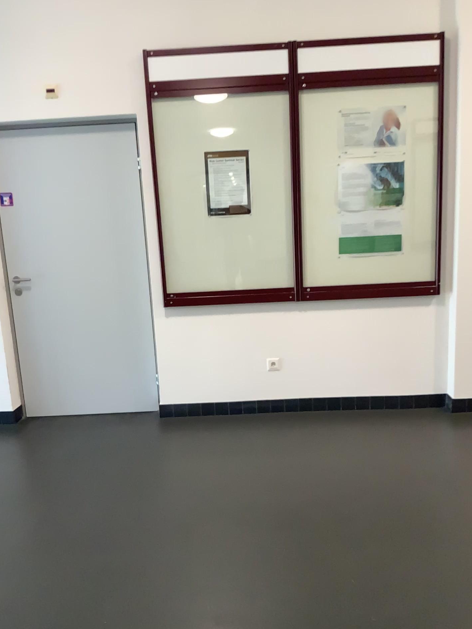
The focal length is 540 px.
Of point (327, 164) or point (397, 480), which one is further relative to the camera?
point (327, 164)

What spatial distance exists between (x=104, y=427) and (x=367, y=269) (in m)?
2.07

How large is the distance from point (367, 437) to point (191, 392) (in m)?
1.23

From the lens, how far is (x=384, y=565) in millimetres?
2116

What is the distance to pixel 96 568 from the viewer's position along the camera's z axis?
2184 mm

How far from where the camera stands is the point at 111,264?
12.1 ft

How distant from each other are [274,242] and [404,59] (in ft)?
4.44

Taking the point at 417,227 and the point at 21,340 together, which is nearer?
the point at 417,227

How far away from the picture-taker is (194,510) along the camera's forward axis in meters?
2.56

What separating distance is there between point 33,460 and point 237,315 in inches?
61.3

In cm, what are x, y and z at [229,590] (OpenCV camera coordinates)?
(-3, 104, 201)

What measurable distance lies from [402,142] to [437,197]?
1.37 ft

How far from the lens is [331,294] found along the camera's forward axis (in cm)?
358

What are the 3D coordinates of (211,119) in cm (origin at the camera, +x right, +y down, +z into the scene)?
(-15, -123, 338)

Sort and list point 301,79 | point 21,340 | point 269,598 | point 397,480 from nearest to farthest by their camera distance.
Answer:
point 269,598
point 397,480
point 301,79
point 21,340

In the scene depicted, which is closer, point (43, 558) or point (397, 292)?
point (43, 558)

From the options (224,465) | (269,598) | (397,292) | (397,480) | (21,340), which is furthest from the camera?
(21,340)

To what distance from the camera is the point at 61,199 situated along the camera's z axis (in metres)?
3.62

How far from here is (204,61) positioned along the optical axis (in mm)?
3287

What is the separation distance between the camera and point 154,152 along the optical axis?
3.41 metres

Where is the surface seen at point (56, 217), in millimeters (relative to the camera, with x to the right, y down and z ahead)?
(-1223, -662, 3643)

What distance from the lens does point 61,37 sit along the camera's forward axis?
10.9ft

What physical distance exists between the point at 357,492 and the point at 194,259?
177cm
